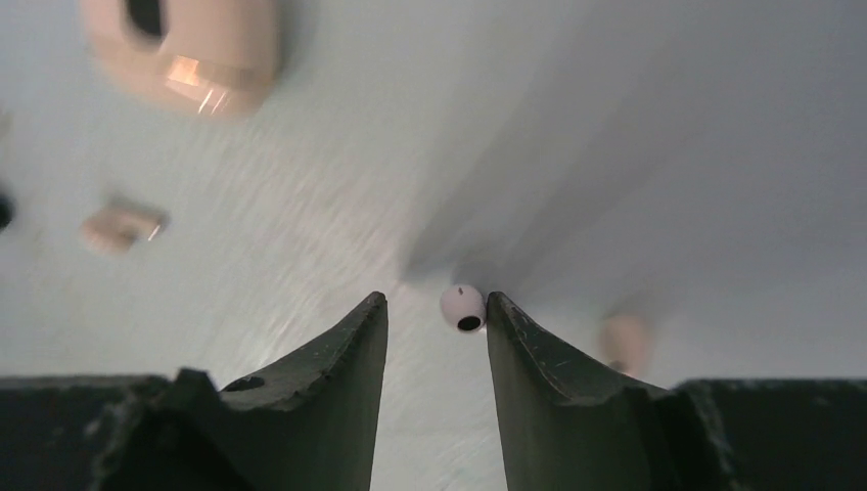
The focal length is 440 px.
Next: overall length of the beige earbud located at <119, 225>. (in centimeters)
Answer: 2.9cm
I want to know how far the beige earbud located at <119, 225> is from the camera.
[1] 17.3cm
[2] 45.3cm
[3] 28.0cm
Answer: 1
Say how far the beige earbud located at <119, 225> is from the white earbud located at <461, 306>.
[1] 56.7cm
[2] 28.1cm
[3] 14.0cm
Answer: 3
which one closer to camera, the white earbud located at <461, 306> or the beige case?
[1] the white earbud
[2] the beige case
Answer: 2
